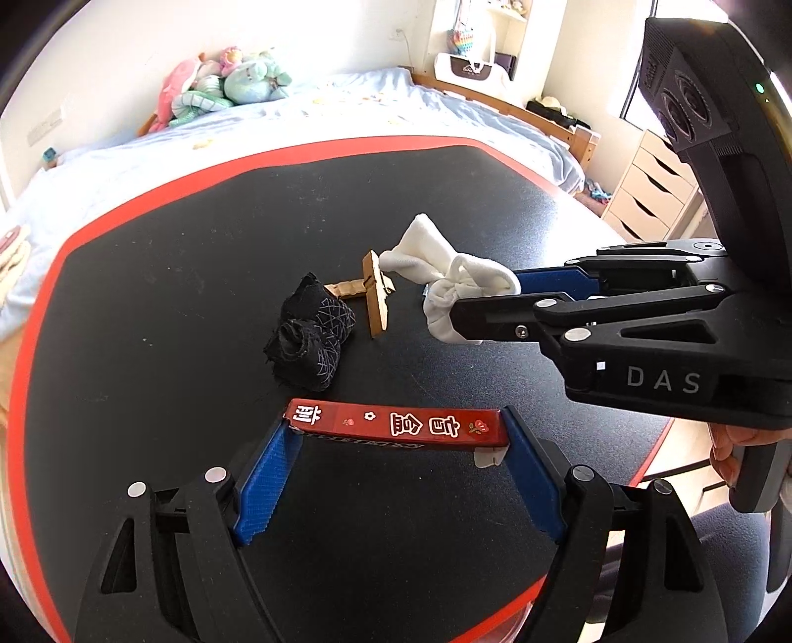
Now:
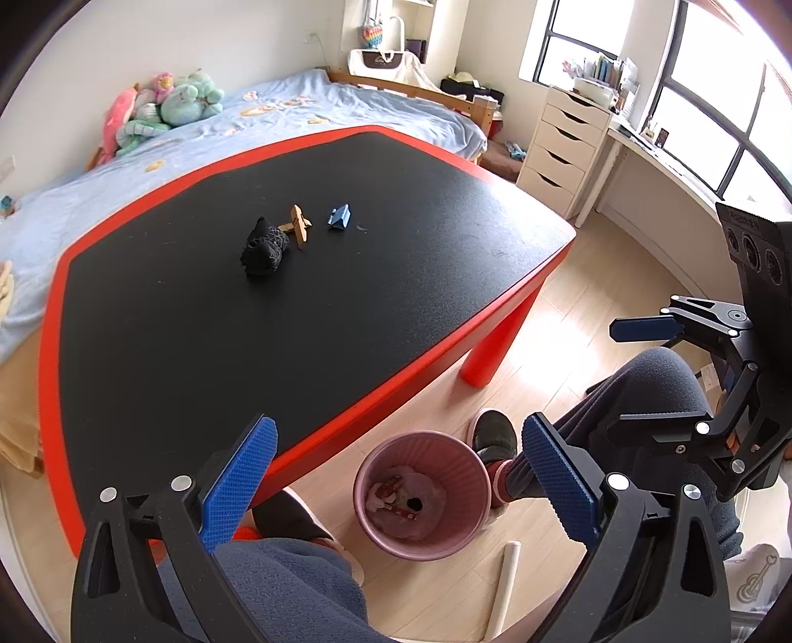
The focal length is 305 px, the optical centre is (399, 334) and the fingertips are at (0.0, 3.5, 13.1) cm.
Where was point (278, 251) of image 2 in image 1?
[334, 351]
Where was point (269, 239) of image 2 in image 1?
[320, 325]
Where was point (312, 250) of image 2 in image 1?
[394, 345]
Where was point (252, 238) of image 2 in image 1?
[289, 315]
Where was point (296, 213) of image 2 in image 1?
[372, 268]
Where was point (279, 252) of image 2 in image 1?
[336, 354]
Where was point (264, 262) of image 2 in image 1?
[308, 378]
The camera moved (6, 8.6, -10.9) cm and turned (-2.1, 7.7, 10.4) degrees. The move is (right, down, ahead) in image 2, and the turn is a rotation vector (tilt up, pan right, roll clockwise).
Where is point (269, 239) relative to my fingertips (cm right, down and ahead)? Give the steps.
Same point in image 1: (320, 325)
Lens distortion: too large to triangulate
Depth by eye: about 25.2 cm
Right of the camera: about -11.9 cm
Down from the camera: about -8.7 cm
Offset = (right, down, depth) - fingertips = (-11.9, -8.7, 25.2) - (0.0, 3.5, 13.1) = (-11.9, -12.2, 12.1) cm
Between the fingers? no
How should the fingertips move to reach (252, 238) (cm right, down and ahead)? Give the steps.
Same point in image 1: (289, 315)
Lens distortion: too large to triangulate
Depth by eye: about 25.4 cm
Right of the camera: about -13.9 cm
Down from the camera: about -9.1 cm
Offset = (right, down, depth) - fingertips = (-13.9, -9.1, 25.4) - (0.0, 3.5, 13.1) = (-13.9, -12.6, 12.3) cm
Between the fingers? no
